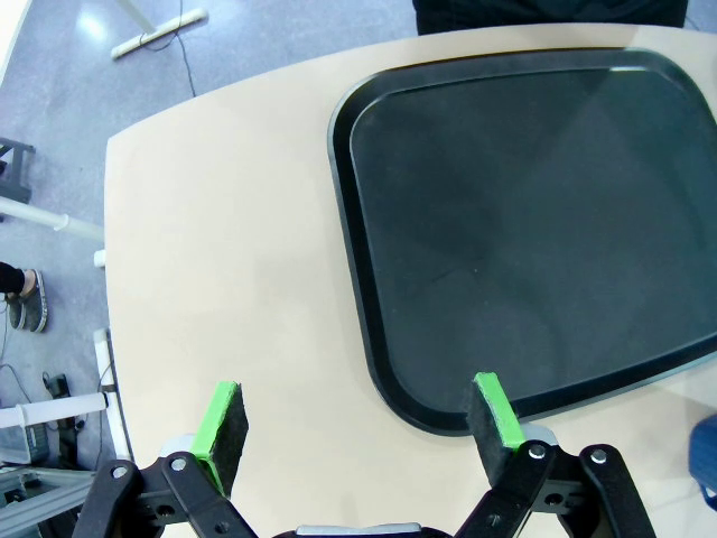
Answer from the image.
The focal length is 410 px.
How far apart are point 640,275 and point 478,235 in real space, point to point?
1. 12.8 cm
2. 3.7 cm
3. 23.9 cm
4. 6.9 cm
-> 1.
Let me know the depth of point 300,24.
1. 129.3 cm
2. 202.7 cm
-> 1.
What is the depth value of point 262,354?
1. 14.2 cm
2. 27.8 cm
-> 2.
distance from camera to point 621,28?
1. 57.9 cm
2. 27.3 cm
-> 2.
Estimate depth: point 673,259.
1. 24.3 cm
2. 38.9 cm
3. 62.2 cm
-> 1.
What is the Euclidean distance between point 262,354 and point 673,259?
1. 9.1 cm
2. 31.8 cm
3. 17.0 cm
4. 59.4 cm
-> 2.
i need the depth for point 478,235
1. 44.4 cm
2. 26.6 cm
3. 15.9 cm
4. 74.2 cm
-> 2.
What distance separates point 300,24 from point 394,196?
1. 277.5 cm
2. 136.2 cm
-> 2.
